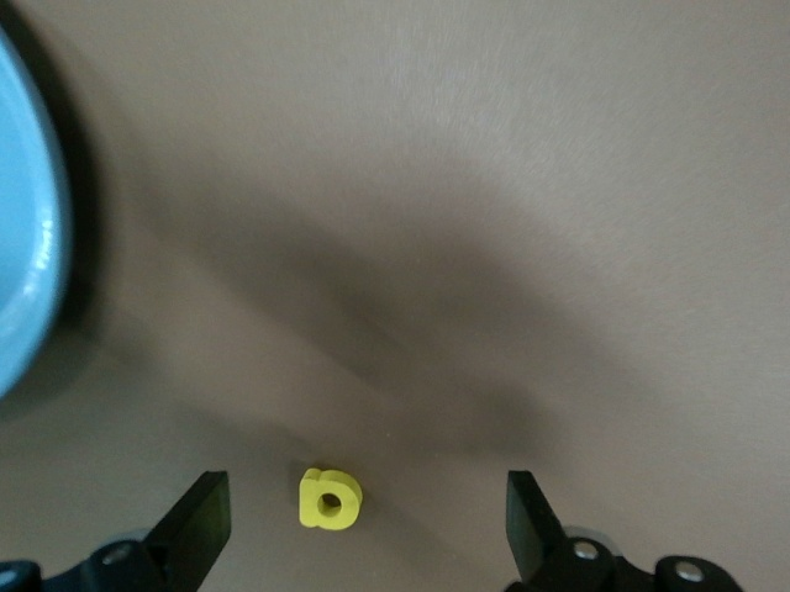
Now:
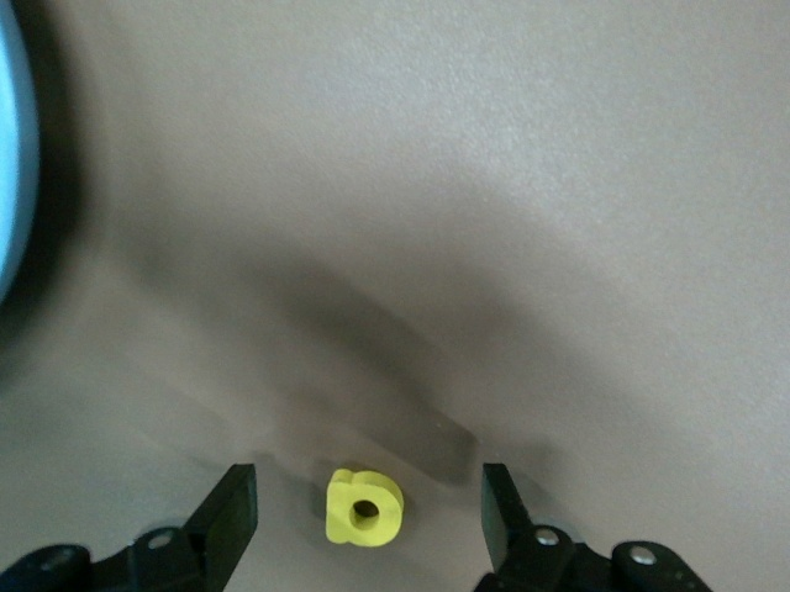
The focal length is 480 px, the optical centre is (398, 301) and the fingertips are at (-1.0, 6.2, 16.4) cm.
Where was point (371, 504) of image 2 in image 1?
[335, 496]
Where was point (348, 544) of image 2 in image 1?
[317, 528]
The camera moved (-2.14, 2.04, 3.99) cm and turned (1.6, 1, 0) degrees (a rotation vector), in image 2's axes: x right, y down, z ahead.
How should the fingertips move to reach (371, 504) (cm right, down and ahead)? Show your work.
In image 1: (335, 496)
Lens distortion: small
Without the rotation = (335, 496) rotated by (-1.6, -1, 0) degrees = (326, 512)
Disparity in x = 326 - 371 = -45 px
Pixels from centre = 326 - 398 = -72 px
Depth = (focal length · move right - pixels from centre · move ahead) / disparity = (480 · (-2.14) - (-72) · 3.99) / (-45) = (-1027.2 - (-287.28)) / (-45) = -739.92 / (-45) = 16.4 cm
Right of the camera = (x - centre x) · depth / focal length = (371 - 398) · 16.4 / 480 = -0.9 cm
Down from the camera = (y - centre y) · depth / focal length = (504 - 301) · 16.4 / 480 = 6.9 cm
From the fingertips = (right, down, depth) - fingertips = (-0.9, 6.9, 16.4) - (-1.0, 6.2, 16.4) = (0.1, 0.7, 0.0) cm
Between the fingers? yes
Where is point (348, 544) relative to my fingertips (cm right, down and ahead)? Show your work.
In image 1: (317, 528)
Lens distortion: small
Without the rotation = (317, 528) rotated by (-1.6, -1, 0) degrees = (307, 545)
Disparity in x = 307 - 348 = -41 px
Pixels from centre = 307 - 398 = -91 px
Depth = (focal length · move right - pixels from centre · move ahead) / disparity = (480 · (-2.14) - (-91) · 3.99) / (-41) = (-1027.2 - (-363.09)) / (-41) = -664.11 / (-41) = 16.2 cm
Right of the camera = (x - centre x) · depth / focal length = (348 - 398) · 16.2 / 480 = -1.7 cm
Down from the camera = (y - centre y) · depth / focal length = (544 - 301) · 16.2 / 480 = 8.2 cm
From the fingertips = (right, down, depth) - fingertips = (-1.7, 8.2, 16.2) - (-1.0, 6.2, 16.4) = (-0.7, 2.0, -0.2) cm
Between the fingers? no
